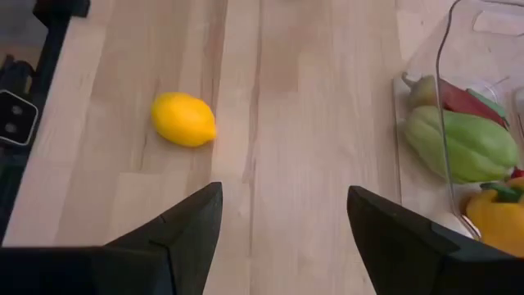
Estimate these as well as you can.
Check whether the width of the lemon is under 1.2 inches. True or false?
False.

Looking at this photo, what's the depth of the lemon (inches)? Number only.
9.8

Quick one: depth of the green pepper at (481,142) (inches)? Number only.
10.0

